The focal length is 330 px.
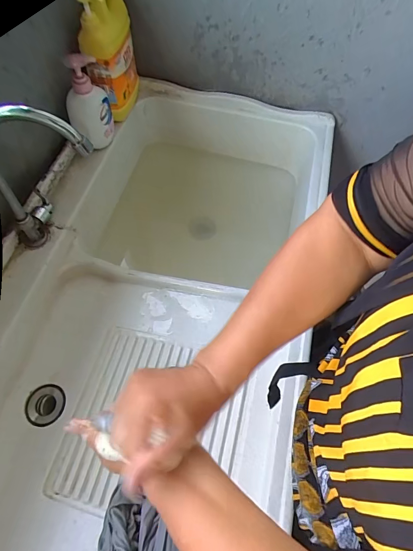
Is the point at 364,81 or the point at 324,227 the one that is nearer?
the point at 324,227

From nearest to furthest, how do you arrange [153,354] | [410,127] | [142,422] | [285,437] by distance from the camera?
[142,422] → [285,437] → [153,354] → [410,127]

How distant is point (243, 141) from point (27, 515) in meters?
0.87

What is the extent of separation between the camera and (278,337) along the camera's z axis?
32.1 centimetres

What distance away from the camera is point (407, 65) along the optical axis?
0.65 meters

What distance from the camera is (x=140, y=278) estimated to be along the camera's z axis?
2.136 feet

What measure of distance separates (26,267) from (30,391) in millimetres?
221

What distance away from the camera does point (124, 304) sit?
64.1 cm

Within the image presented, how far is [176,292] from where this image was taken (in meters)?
0.64

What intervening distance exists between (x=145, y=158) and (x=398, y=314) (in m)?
0.89

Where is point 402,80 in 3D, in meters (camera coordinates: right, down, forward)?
(0.398, -0.396, 0.672)

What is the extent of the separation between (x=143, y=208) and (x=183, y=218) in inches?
5.52

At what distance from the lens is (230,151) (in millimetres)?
891

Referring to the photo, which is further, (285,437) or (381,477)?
(285,437)

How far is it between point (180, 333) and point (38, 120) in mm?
388

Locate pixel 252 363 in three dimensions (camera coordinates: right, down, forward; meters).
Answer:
(0.044, 0.085, 0.319)

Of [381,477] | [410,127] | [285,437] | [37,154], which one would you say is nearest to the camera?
[381,477]

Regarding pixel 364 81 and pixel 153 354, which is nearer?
pixel 153 354

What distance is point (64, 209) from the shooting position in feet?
2.15

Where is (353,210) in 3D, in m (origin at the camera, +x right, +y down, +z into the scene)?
(0.125, -0.055, 0.282)

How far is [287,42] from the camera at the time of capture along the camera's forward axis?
2.154 ft

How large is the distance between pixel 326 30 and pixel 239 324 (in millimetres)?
597

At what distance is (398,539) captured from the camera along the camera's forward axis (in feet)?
0.51
